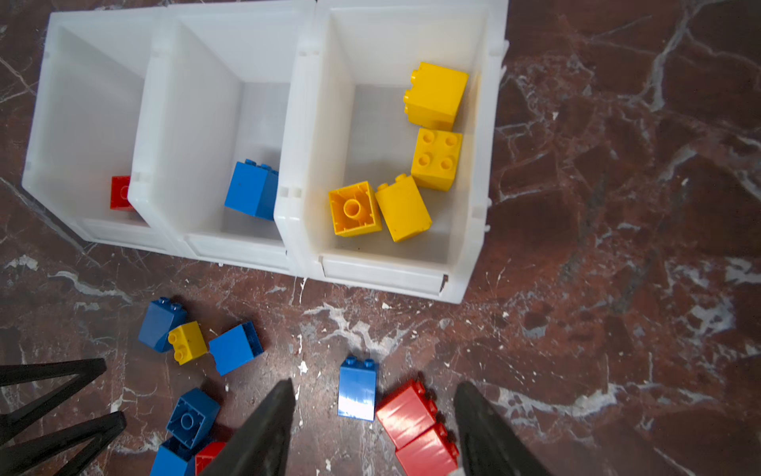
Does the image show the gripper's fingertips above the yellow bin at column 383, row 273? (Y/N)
N.
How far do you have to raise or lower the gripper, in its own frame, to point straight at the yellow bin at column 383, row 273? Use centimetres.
Down: 2 cm.
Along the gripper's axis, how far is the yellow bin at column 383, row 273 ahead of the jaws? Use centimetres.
Approx. 10 cm.
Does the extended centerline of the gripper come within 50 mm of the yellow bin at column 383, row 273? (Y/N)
Y
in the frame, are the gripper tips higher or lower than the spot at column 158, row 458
Higher.
